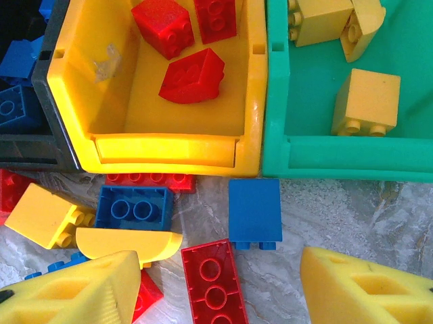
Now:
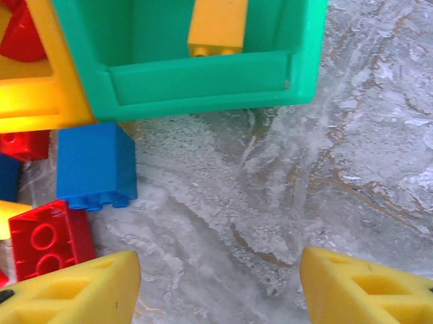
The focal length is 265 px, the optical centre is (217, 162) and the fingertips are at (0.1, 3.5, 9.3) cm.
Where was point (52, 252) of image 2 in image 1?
[217, 283]
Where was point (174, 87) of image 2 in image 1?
[338, 159]
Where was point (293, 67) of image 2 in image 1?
out of view
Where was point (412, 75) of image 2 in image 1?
out of view
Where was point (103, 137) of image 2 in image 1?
[269, 192]
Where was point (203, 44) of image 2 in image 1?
[359, 118]
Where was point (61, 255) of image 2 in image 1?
[224, 287]
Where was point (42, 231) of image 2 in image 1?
[208, 263]
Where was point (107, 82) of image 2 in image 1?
[287, 149]
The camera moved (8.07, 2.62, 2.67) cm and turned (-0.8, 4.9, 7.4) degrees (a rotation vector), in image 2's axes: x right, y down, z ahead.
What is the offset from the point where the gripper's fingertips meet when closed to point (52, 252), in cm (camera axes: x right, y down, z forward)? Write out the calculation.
Match in image 1: (217, 283)
Lens distortion: small
Corrected for the turn = (217, 283) rotated by (0.8, -4.9, -7.4) degrees = (210, 279)
Shift in x = 210 − 52 = 158 px
Pixels from centre = 210 − 217 = -7 px
Depth = (focal length × move right − pixels from centre × move ahead) ÷ shift = (265 × 8.07 − (-7) × 2.67) ÷ 158 = (2138.55 − (-18.69)) ÷ 158 = 2157.24 ÷ 158 = 13.7 cm
Right of the camera = (x − centre x) × depth ÷ focal length = (52 − 217) × 13.7 ÷ 265 = -8.5 cm
Down from the camera = (y − centre y) × depth ÷ focal length = (252 − 162) × 13.7 ÷ 265 = 4.7 cm
Offset = (right, down, depth) − fingertips = (-8.5, 4.7, 13.7) − (0.1, 3.5, 9.3) = (-8.6, 1.2, 4.4) cm
Between the fingers? no
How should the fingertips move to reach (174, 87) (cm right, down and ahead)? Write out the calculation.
Match in image 1: (338, 159)
Lens distortion: small
Corrected for the turn = (338, 159) rotated by (0.8, -4.9, -7.4) degrees = (310, 142)
Shift in x = 310 − 174 = 136 px
Pixels from centre = 310 − 217 = 93 px
Depth = (focal length × move right − pixels from centre × move ahead) ÷ shift = (265 × 8.07 − 93 × 2.67) ÷ 136 = (2138.55 − 248.31) ÷ 136 = 1890.24 ÷ 136 = 13.9 cm
Right of the camera = (x − centre x) × depth ÷ focal length = (174 − 217) × 13.9 ÷ 265 = -2.3 cm
Down from the camera = (y − centre y) × depth ÷ focal length = (87 − 162) × 13.9 ÷ 265 = -3.9 cm
Offset = (right, down, depth) − fingertips = (-2.3, -3.9, 13.9) − (0.1, 3.5, 9.3) = (-2.4, -7.4, 4.6) cm
Between the fingers? no
